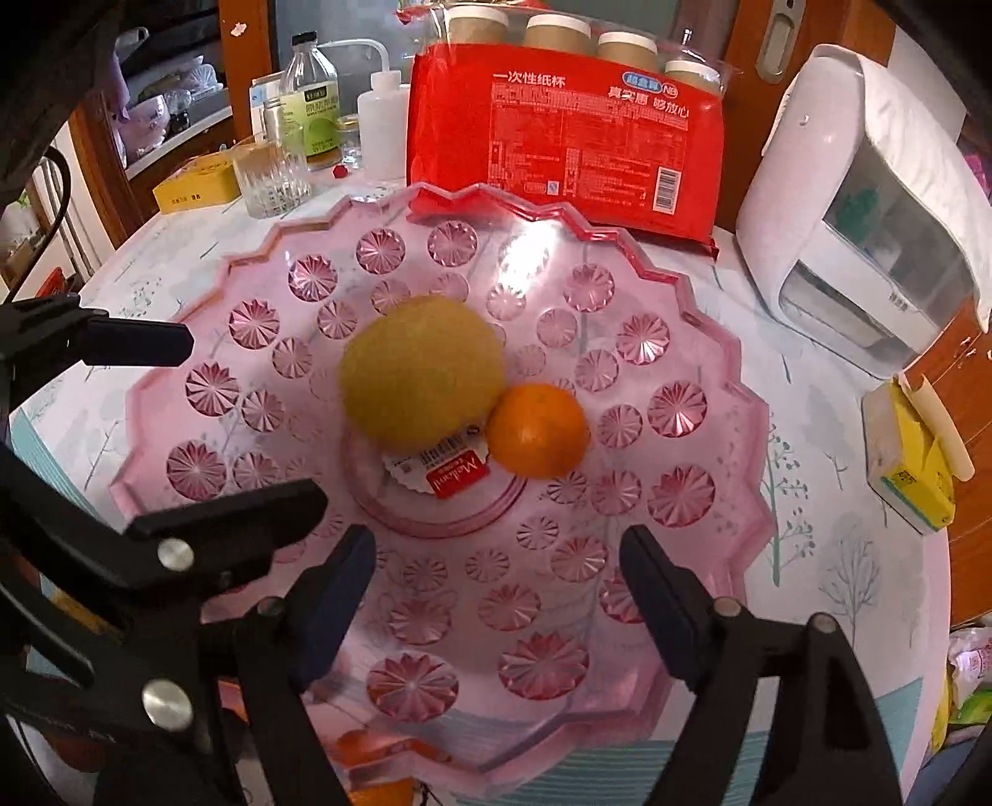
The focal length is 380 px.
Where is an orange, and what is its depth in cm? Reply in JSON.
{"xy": [535, 429], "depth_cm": 15.2}
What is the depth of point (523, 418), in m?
0.154
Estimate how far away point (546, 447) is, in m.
0.150
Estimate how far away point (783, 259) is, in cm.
23.1
